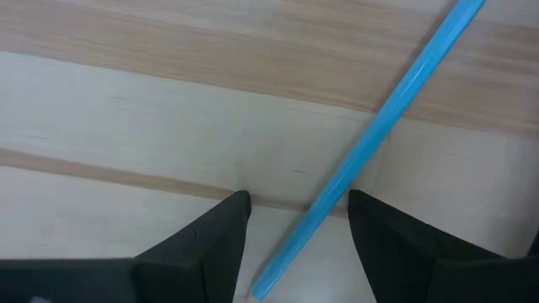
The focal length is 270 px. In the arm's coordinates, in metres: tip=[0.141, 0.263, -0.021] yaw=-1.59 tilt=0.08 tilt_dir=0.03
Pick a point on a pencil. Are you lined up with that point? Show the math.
Pencil: at (370, 144)
Going straight down, the gripper lands at: (296, 199)
Error right in the picture ≈ 0.025 m
Error up in the picture ≈ 0.025 m
Picture right, in the arm's axes = (cos(yaw), sin(yaw)) = (cos(-1.59), sin(-1.59)) = (-0.019, -1.000)
Picture up, in the arm's axes = (-sin(yaw), cos(yaw)) = (1.000, -0.019)
Move = error right · picture right + error up · picture up = 0.025 · (-0.019, -1.000) + 0.025 · (1.000, -0.019) = (0.025, -0.025) m
New position = tip + move = (0.141, 0.263) + (0.025, -0.025) = (0.166, 0.238) m
Length of the move = √(0.025² + (-0.025)²) = 0.035 m
Lined up (within 0.02 m)? 0.035 ≥ 0.02, so no
